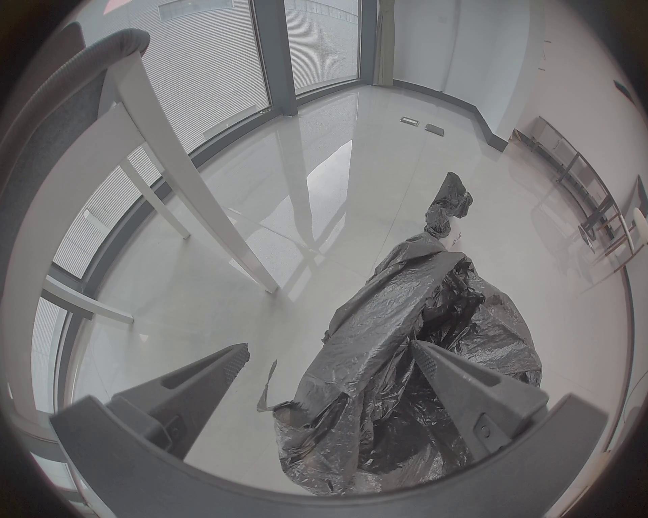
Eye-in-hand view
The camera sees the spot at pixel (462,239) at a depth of 17.1 in.
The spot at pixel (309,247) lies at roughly 17.4 in from the camera.
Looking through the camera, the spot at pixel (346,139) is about 28.1 in away.
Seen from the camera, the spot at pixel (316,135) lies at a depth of 29.2 in.
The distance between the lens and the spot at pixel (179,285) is 15.9 in.
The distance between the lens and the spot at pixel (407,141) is 28.0 in.
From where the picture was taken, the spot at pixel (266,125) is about 33.6 in away.
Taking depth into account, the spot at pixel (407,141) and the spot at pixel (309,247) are 30.1 in apart.
